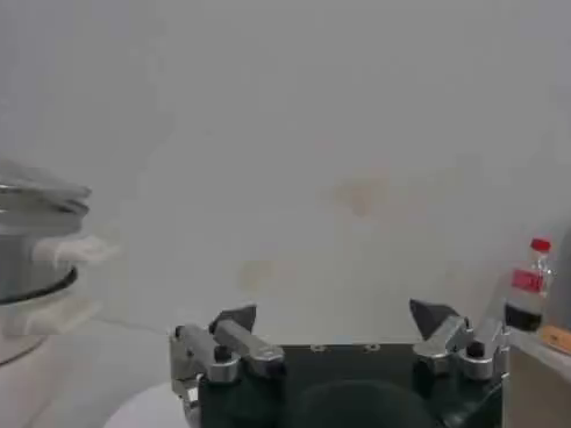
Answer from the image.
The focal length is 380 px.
distance between the point at (525, 223) and the point at (226, 73) (metres): 0.623
spatial distance the point at (135, 63) to the point at (459, 295) (metres): 0.725
distance the point at (49, 394) to the point at (156, 329) (metres): 0.271
lens-to-point at (459, 295) distance (metres): 0.695
which nearer the point at (145, 355) vs the point at (525, 223): point at (145, 355)
farthest of the point at (156, 329) and the point at (49, 394): point at (156, 329)
estimated depth of the point at (135, 63) (metres): 0.683
range to the point at (226, 73) (metres): 0.679
